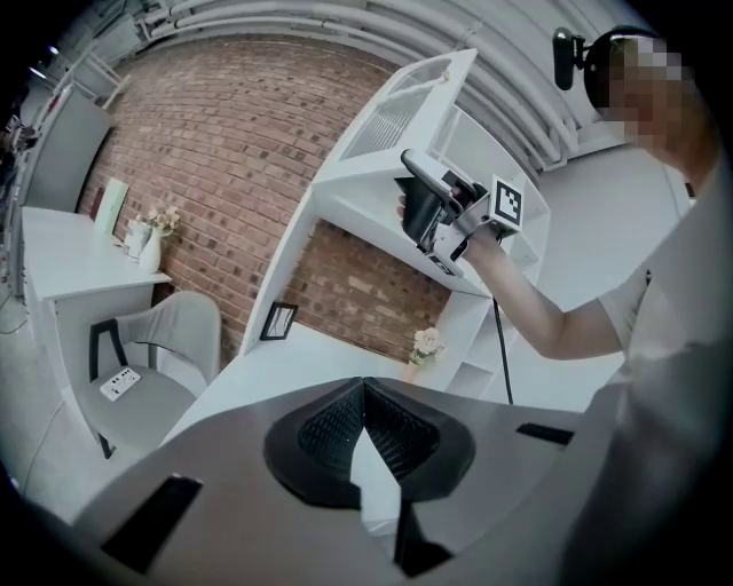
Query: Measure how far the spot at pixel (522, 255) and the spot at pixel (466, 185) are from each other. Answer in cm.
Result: 83.2 centimeters.
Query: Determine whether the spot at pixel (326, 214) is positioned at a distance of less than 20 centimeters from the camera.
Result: No.
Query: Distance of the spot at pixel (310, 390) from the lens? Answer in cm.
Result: 8.1 centimeters.
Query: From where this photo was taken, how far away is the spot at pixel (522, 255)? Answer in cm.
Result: 68.0 centimeters.
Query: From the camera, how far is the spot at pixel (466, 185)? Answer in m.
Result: 0.182 meters.
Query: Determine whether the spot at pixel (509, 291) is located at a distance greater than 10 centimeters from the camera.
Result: Yes.
